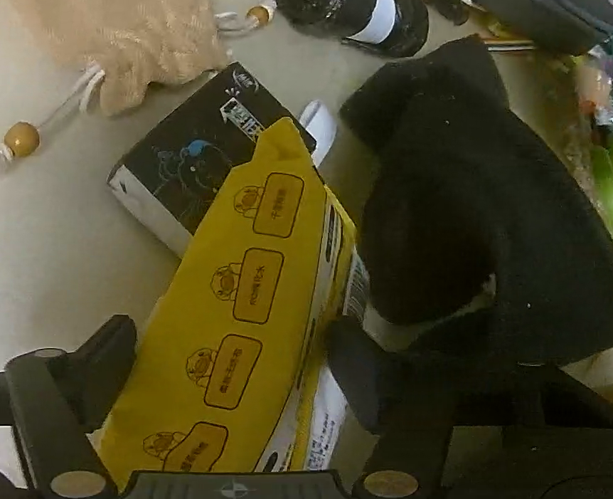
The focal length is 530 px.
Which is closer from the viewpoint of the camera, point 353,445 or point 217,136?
point 217,136

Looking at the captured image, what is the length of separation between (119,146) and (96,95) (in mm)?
24

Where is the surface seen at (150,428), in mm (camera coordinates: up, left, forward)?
(-42, 35, 112)

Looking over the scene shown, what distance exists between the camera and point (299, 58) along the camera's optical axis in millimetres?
269

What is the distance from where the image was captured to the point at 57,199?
0.570 feet

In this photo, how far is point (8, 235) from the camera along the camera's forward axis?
0.16m

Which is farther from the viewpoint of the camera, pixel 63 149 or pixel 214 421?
pixel 63 149

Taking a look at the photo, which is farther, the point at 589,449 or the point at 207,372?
the point at 207,372

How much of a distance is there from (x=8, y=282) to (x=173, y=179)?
0.221ft

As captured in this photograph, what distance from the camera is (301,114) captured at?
252 millimetres

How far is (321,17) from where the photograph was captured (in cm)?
26.1

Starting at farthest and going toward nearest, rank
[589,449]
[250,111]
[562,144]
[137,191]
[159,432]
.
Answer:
1. [562,144]
2. [250,111]
3. [137,191]
4. [159,432]
5. [589,449]

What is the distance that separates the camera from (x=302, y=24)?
26.9 cm

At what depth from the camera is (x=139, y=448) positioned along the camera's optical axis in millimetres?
110

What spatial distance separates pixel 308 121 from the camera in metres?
0.25

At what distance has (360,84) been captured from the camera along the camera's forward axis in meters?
0.29

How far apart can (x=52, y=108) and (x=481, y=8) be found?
351 millimetres

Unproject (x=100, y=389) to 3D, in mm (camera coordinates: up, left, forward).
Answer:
(-30, 42, 101)

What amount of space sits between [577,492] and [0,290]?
169 millimetres

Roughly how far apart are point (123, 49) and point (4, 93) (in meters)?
0.05

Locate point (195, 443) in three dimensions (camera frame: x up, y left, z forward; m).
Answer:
(-0.044, 0.024, 0.111)

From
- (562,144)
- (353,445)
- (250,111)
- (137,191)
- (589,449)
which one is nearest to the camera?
(589,449)

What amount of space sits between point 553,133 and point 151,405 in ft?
1.38
